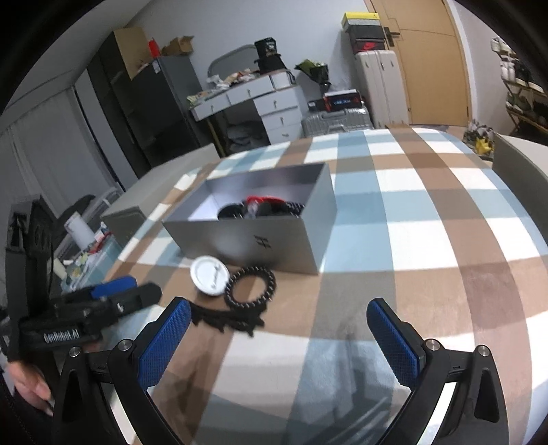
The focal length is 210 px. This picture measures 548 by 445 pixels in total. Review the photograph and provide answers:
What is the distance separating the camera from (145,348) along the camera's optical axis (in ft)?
0.203

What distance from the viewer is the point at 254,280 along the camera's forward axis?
202 millimetres

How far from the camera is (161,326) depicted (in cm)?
7.8

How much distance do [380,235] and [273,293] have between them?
4.65 inches

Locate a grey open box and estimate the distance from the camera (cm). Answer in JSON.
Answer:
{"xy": [260, 239], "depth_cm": 17.8}

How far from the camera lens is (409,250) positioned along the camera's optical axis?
0.168m

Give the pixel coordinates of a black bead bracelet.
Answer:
(249,285)

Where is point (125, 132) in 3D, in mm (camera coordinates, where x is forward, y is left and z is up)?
(1875, 1930, 1315)

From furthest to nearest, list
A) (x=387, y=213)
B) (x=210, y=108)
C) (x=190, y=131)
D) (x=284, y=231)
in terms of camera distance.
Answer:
1. (x=190, y=131)
2. (x=210, y=108)
3. (x=387, y=213)
4. (x=284, y=231)

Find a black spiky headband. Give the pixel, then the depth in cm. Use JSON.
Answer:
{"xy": [225, 320], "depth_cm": 16.5}

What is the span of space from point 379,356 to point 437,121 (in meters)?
2.354

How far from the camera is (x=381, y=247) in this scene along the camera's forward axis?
0.183 m

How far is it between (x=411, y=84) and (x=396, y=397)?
2.266m

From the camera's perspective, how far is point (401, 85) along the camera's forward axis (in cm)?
101.1

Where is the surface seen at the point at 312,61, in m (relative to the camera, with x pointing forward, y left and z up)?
(1.250, -0.265, 1.422)

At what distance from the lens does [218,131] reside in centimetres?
191.3

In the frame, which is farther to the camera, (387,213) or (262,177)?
(262,177)

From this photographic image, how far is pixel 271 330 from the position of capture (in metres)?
0.157

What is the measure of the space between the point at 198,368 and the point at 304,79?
82.09 inches

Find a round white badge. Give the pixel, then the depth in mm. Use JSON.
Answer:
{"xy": [210, 275], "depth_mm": 200}

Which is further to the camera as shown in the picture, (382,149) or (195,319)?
(382,149)
